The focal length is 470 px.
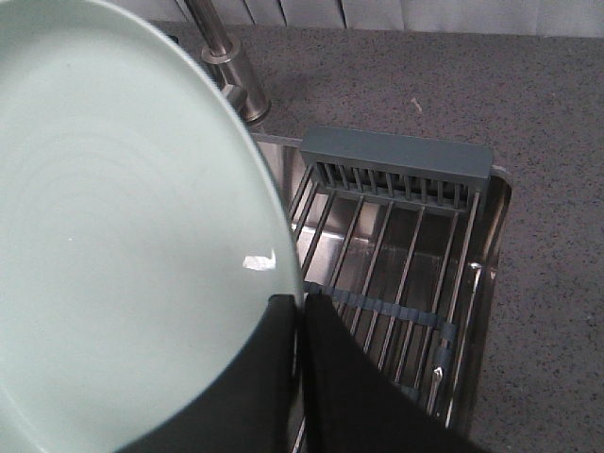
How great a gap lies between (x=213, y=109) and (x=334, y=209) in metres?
0.386

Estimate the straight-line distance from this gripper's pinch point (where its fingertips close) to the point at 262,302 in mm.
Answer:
30

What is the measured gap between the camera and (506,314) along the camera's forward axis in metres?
0.365

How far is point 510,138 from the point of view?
1.466 ft

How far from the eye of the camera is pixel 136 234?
6.50 inches

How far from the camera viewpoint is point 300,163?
51.9 cm

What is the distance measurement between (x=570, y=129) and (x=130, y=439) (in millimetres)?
438

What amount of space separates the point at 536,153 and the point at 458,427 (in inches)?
9.87

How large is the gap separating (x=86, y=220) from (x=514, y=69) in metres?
0.461

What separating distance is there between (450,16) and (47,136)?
0.480m

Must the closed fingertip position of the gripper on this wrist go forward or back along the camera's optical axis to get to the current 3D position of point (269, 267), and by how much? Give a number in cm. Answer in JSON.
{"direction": "forward", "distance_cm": 2.7}

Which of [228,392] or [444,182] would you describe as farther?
[444,182]

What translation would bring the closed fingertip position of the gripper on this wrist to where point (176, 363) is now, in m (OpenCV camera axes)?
(-0.043, 0.023, 0.042)

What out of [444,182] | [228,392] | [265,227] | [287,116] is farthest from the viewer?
[287,116]

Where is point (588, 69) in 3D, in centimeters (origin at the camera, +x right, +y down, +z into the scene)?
(28.3, -14.1, 46.4)

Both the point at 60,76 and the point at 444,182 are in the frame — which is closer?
the point at 60,76

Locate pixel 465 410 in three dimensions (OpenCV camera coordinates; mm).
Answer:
(119, 143, 340)

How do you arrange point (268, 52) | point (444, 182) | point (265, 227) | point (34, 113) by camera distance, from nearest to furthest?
point (265, 227)
point (34, 113)
point (444, 182)
point (268, 52)

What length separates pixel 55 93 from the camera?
0.167 m

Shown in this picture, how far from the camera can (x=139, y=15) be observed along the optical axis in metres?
0.719

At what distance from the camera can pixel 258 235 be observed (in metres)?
0.148

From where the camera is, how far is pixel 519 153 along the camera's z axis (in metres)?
0.436

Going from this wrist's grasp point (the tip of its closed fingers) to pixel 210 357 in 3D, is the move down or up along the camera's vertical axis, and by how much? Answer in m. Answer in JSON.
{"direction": "down", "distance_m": 0.019}

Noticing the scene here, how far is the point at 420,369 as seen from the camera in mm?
378

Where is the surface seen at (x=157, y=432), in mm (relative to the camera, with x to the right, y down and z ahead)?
(-19, 29, 62)

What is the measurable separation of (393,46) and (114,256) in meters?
0.471

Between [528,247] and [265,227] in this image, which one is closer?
[265,227]
